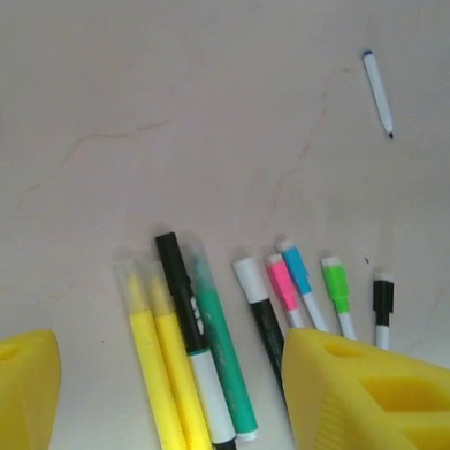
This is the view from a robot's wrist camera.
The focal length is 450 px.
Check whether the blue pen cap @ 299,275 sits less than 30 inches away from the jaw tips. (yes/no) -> yes
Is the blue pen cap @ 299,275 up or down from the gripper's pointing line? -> down
